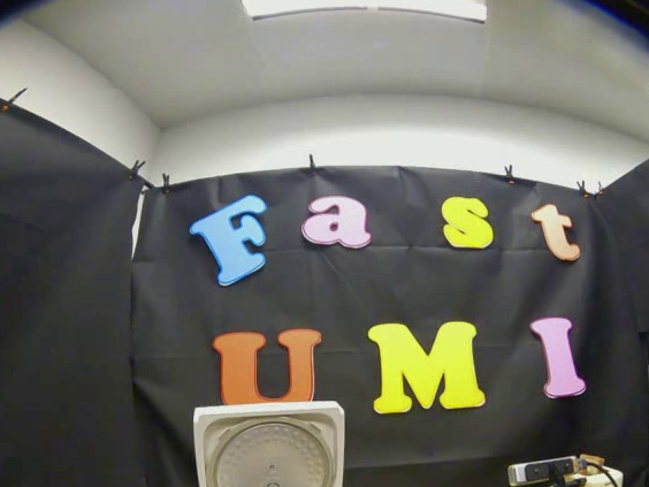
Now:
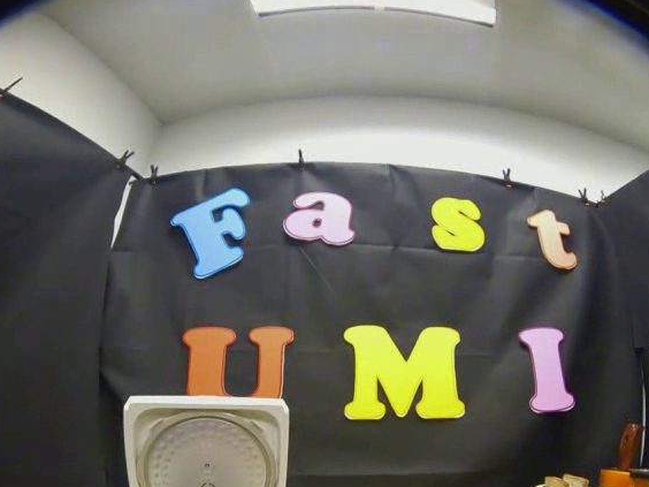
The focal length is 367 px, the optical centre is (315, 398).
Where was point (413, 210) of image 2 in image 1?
[424, 210]
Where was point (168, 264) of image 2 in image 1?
[190, 272]
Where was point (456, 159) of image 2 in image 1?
[459, 157]
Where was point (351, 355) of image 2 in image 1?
[376, 352]
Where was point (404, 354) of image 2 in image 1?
[425, 349]
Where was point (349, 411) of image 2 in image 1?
[378, 406]
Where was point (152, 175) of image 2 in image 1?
[164, 184]
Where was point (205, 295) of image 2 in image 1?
[230, 301]
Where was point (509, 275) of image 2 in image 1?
[518, 269]
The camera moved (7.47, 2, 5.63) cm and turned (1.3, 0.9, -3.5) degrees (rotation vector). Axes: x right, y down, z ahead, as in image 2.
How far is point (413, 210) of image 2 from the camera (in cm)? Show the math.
Match in image 1: (424, 210)
Lens distortion: too large to triangulate
Depth by eye ≈ 103.6 cm
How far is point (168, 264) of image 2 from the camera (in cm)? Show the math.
Match in image 1: (190, 272)
Lens distortion: too large to triangulate
Depth by eye ≈ 106.2 cm
